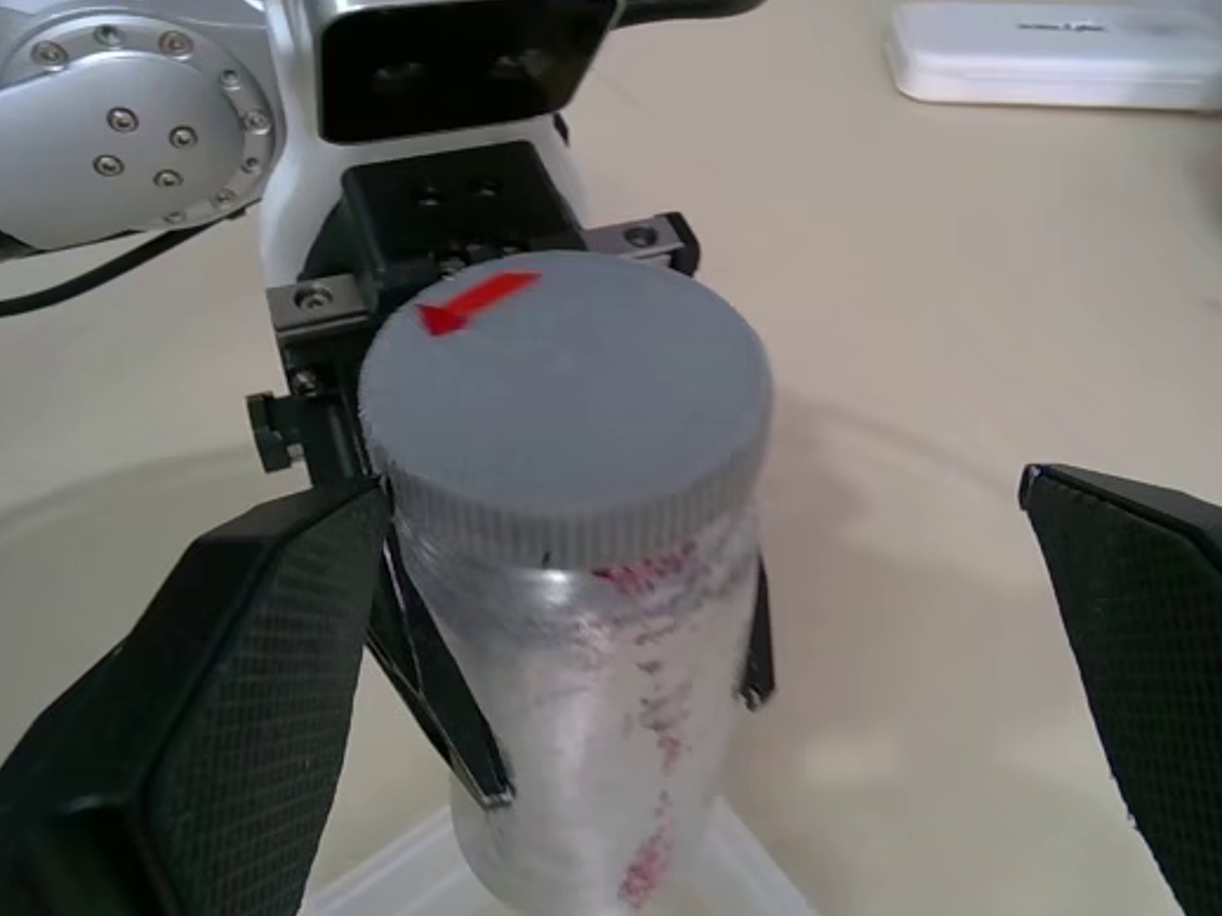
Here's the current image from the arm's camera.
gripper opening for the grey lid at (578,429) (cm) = 4.7
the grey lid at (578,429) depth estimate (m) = 0.103
